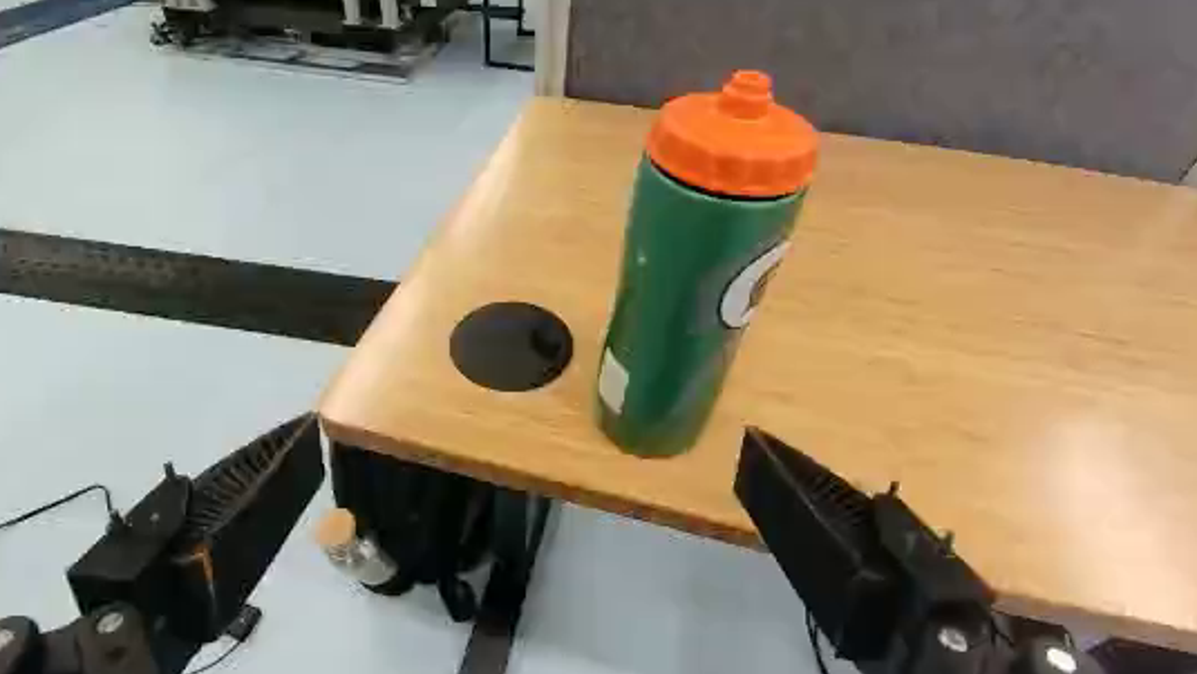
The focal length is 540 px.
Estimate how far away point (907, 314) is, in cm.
41.6
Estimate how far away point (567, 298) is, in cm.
42.1
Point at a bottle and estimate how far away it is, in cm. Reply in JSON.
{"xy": [694, 305], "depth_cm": 23.2}
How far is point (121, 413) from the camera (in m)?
1.162
